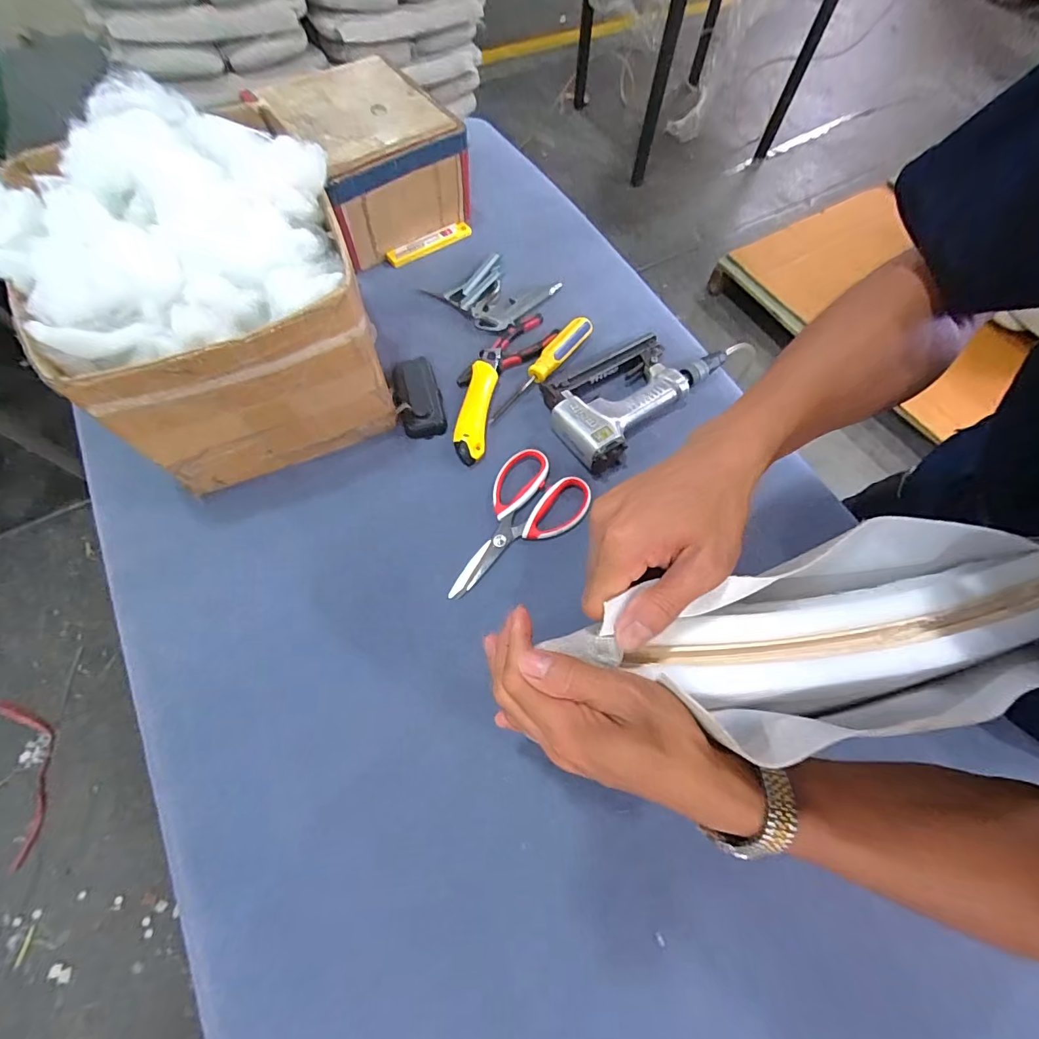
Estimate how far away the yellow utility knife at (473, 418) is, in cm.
57.0
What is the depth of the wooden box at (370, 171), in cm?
66.2
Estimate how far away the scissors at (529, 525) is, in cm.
51.6
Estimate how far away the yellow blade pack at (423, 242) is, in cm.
69.5
